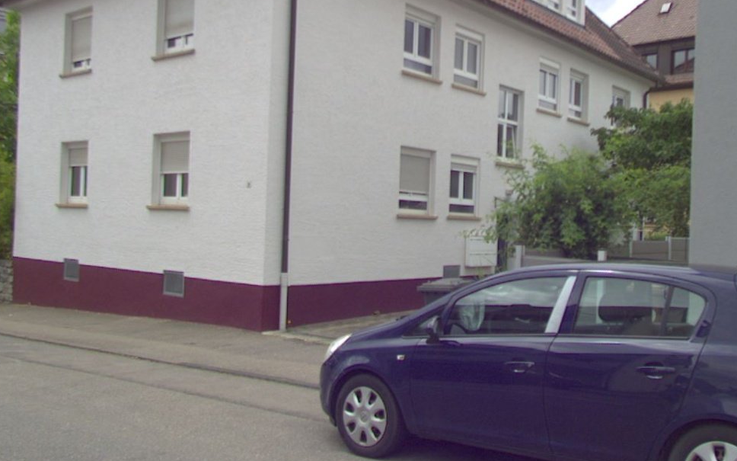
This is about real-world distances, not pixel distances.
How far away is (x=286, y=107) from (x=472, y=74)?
6.15 metres

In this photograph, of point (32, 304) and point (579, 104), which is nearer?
point (32, 304)

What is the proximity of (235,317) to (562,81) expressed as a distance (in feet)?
39.2

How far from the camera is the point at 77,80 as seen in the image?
56.0ft

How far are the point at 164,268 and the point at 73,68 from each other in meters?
5.98

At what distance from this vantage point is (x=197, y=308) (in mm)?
14017

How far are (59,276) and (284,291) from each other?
282 inches

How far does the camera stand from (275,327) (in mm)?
13094

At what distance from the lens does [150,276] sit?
49.7ft

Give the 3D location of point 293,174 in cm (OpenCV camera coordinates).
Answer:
(-129, -95, 1334)

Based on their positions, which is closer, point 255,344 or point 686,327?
point 686,327

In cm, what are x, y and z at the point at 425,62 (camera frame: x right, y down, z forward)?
(127, -355, 1640)

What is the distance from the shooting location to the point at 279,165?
513 inches

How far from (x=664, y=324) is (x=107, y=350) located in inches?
364

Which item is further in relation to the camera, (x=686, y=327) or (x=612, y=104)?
(x=612, y=104)

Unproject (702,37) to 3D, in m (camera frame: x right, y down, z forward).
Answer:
(3.57, -2.00, 7.98)

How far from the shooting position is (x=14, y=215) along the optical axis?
1913 centimetres

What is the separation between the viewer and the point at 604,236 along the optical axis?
1041 cm

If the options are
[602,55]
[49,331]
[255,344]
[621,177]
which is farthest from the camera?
[602,55]

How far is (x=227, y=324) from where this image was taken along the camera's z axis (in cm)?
1348

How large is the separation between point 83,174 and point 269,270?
6.75 m

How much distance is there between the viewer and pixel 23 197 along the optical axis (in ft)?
61.5

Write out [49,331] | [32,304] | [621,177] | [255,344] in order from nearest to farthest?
[621,177] → [255,344] → [49,331] → [32,304]
